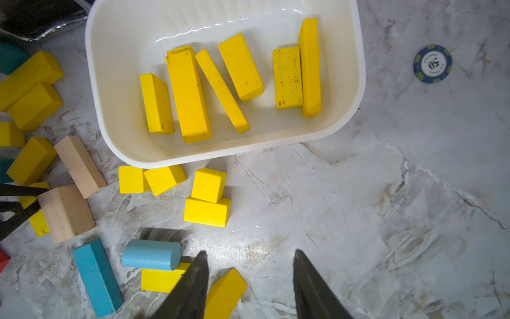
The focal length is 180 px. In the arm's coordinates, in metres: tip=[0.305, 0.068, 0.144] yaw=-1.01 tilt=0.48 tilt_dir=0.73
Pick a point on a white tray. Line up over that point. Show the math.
White tray: pixel (93, 82)
Where the gripper would land: (261, 202)
Error right in the image ~ -0.152 m
Error up in the image ~ 0.115 m
Image right, in the arm's axes = (cos(yaw), sin(yaw)) = (cos(-1.01), sin(-1.01)) = (0.532, -0.847)
Image up, in the arm's axes = (-sin(yaw), cos(yaw)) = (0.847, 0.532)
Move = error right * image right + error up * image up = -0.152 * (0.532, -0.847) + 0.115 * (0.847, 0.532) = (0.017, 0.190) m
New position = tip + move = (0.305, 0.068) + (0.017, 0.190) = (0.322, 0.258) m
Length of the move = sqrt(0.017**2 + 0.190**2) = 0.191 m
Already lined up (within 0.02 m)? 0.191 >= 0.02, so no
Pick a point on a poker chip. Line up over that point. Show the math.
Poker chip: pixel (432, 63)
Where the gripper would land: (261, 202)
Error right in the image ~ 0.195 m
Error up in the image ~ 0.153 m
Image right, in the arm's axes = (cos(yaw), sin(yaw)) = (cos(-1.01), sin(-1.01)) = (0.532, -0.847)
Image up, in the arm's axes = (-sin(yaw), cos(yaw)) = (0.847, 0.532)
Move = error right * image right + error up * image up = 0.195 * (0.532, -0.847) + 0.153 * (0.847, 0.532) = (0.233, -0.084) m
New position = tip + move = (0.305, 0.068) + (0.233, -0.084) = (0.538, -0.016) m
Length of the move = sqrt(0.233**2 + (-0.084)**2) = 0.248 m
Already lined up (within 0.02 m)? 0.248 >= 0.02, so no
